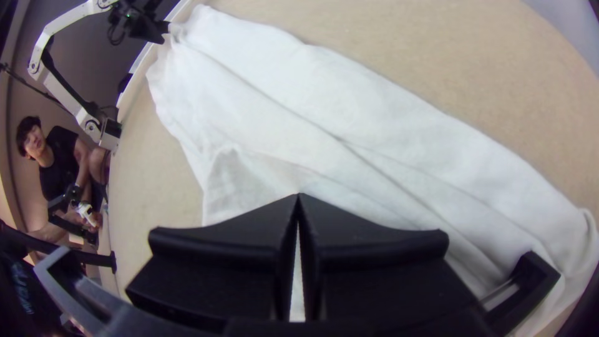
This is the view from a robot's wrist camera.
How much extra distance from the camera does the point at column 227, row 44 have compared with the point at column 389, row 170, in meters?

Something like 0.114 meters.

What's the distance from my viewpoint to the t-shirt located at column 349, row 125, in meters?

0.121 meters.

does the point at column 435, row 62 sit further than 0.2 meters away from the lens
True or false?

false

